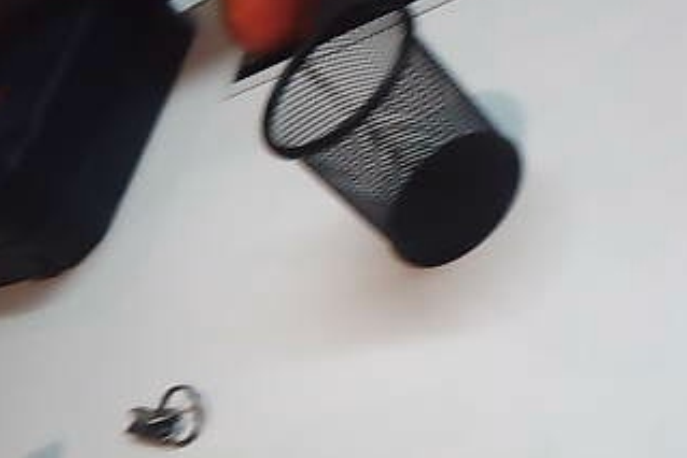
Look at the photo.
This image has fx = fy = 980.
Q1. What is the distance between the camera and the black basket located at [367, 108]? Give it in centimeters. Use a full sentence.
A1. From the viewpoint of this photo, the black basket located at [367, 108] is 41.8cm away.

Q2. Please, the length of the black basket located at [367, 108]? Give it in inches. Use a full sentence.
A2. Taking its longest dimension, the black basket located at [367, 108] measures about 5.1in.

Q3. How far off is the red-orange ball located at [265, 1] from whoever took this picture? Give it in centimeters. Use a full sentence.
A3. The red-orange ball located at [265, 1] sits 71.3cm from the camera.

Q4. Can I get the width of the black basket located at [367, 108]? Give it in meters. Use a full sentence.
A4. Width-wise, the black basket located at [367, 108] comes in at 0.072m.

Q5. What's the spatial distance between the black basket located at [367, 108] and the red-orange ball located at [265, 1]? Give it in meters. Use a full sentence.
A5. The distance separating the black basket located at [367, 108] and the red-orange ball located at [265, 1] is roughly 0.338m.

